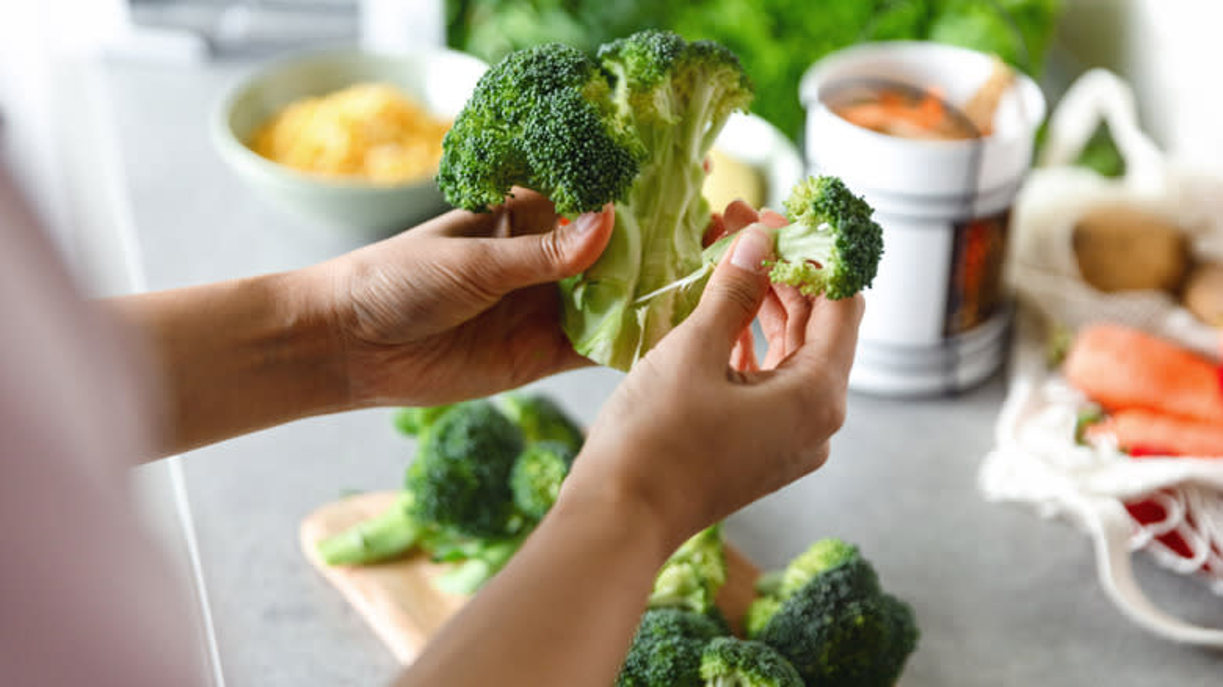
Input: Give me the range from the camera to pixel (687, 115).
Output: Close to 69.6 cm.
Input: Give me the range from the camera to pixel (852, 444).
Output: Close to 87.4 cm.
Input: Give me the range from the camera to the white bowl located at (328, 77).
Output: Close to 109.5 cm.
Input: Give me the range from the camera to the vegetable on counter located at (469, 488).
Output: Close to 77.1 cm.
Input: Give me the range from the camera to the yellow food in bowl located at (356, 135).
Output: Close to 99.8 cm.
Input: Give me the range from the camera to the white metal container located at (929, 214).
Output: Close to 84.2 cm.
